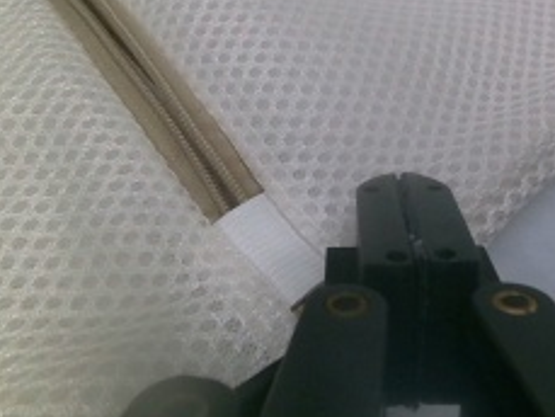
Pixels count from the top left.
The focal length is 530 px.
### which one is more distant the spot at column 437, row 238 or the spot at column 534, row 158
The spot at column 534, row 158.

### Tell me the distance between the spot at column 524, row 231 and the spot at column 437, row 238. I need it in cm. A rough figure will do.
~5 cm.

### What's the camera depth reading for the spot at column 216, row 103? I need it in cm. A rough figure will do.
~11 cm.

